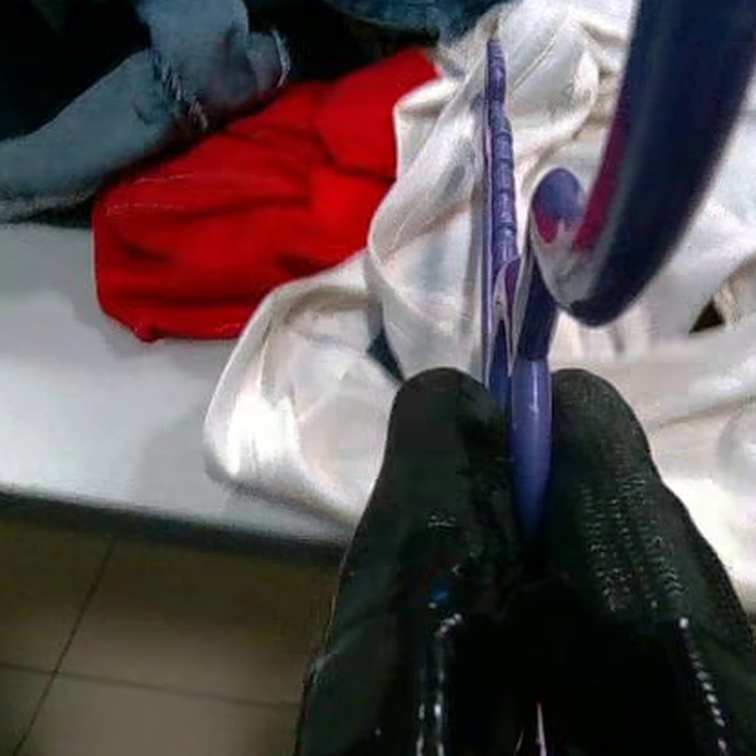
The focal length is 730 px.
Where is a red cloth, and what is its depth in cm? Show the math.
Pixel: (270, 199)
Edge pixels: (98, 300), (391, 142)
Span in the image = √((391 - 98)² + (300 - 142)²) = 333 px
Real span ≈ 11.8 cm
Depth = focal length × real span / span in the image = 730 × 11.8 / 333 = 25.9 cm
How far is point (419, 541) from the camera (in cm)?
6.1
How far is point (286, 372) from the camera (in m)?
0.223
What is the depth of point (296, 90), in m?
0.297
